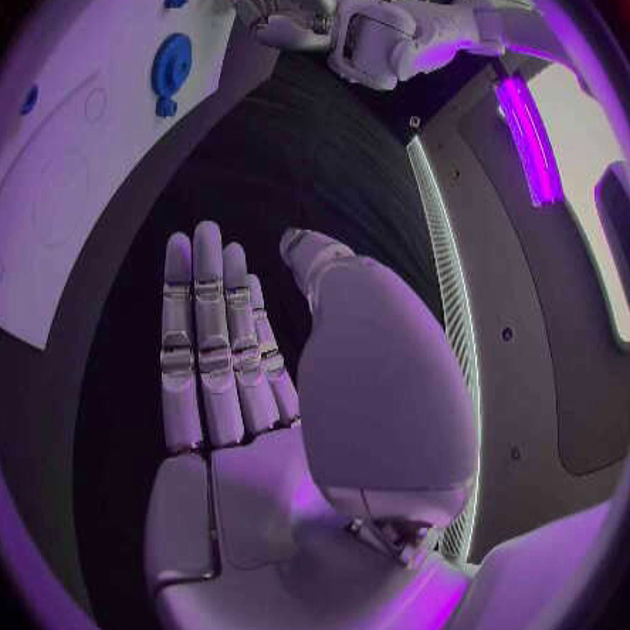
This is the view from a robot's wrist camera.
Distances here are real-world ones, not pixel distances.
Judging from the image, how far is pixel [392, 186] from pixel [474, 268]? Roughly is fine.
The vector from pixel [392, 186] to pixel [474, 268] has a length of 0.9 m.
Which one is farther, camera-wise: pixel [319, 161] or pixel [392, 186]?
Between pixel [319, 161] and pixel [392, 186], the more distant from the lens is pixel [392, 186].
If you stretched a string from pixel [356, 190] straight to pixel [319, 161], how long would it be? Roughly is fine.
The segment joining pixel [356, 190] and pixel [319, 161] has a length of 0.3 m.
